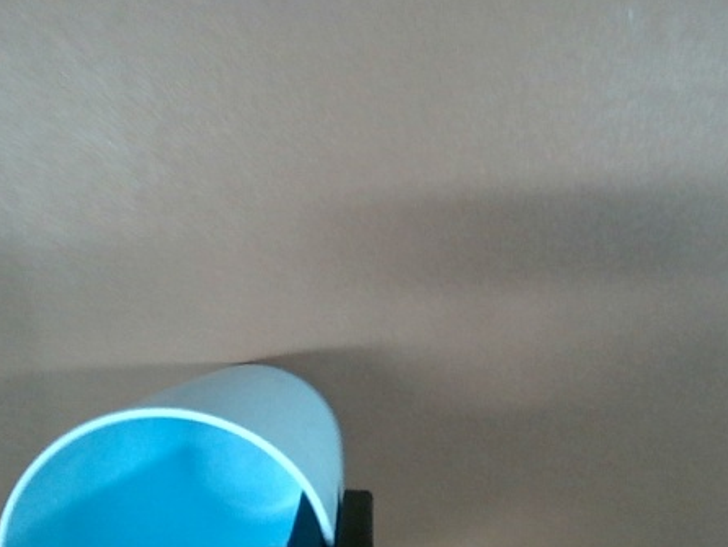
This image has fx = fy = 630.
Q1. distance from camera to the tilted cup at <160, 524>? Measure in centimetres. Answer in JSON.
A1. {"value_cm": 18.6}

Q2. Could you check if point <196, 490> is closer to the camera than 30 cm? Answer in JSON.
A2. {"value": true}

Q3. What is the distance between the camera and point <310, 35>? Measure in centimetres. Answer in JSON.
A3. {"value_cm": 19.3}

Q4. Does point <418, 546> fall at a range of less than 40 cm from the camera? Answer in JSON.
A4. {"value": true}

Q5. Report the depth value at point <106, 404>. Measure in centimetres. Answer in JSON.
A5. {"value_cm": 20.9}

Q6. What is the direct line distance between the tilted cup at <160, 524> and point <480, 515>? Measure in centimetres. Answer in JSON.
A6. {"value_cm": 10.8}

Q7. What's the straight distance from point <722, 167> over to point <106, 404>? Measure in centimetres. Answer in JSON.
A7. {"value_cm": 21.5}

